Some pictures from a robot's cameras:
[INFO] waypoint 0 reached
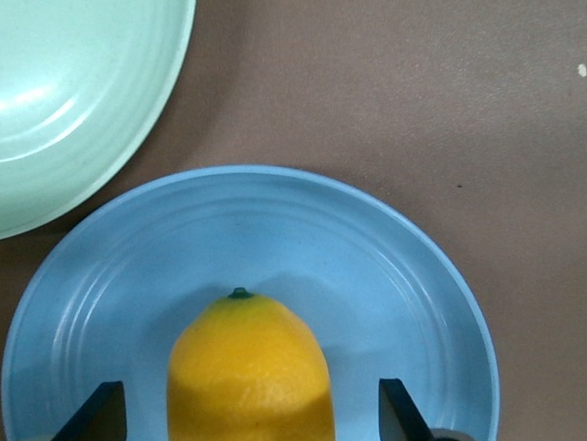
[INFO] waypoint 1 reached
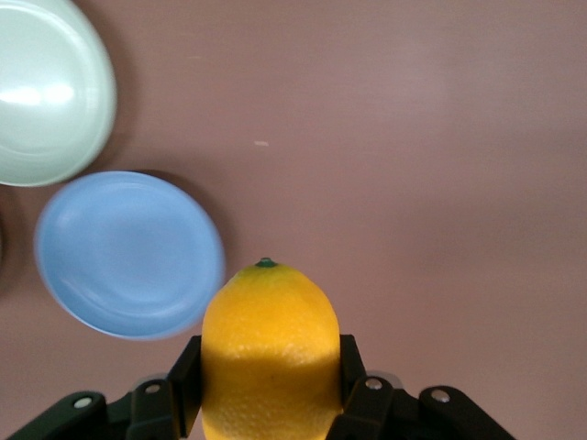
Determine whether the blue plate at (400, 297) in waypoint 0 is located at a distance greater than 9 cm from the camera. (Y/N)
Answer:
Y
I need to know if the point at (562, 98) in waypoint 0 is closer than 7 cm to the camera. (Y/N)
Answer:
N
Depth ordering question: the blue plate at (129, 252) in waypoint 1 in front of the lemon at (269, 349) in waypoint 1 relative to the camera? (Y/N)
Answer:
N
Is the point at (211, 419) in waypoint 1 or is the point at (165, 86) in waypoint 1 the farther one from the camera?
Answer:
the point at (165, 86) in waypoint 1
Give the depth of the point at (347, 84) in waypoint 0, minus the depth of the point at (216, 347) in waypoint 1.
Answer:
4 cm
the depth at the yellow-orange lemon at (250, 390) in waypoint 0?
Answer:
14 cm
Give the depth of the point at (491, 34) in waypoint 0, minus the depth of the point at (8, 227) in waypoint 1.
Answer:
-23 cm
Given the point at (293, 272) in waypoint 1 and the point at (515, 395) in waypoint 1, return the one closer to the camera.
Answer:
the point at (293, 272) in waypoint 1
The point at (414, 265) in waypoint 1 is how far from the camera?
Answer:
42 cm
